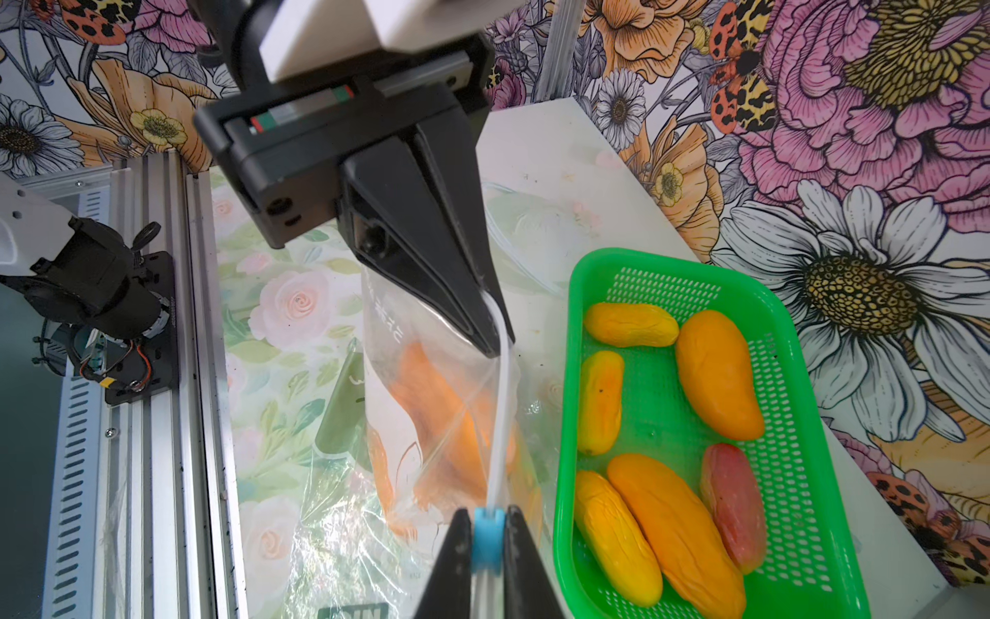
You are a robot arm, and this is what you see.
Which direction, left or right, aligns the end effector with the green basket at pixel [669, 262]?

right

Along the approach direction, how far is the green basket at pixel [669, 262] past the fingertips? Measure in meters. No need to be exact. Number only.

0.36

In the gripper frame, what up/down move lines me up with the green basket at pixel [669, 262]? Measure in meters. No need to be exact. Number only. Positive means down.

0.04

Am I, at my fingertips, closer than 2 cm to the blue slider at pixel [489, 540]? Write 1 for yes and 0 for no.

1

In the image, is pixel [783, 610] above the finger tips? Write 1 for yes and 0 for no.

0

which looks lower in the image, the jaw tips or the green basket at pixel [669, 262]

the jaw tips

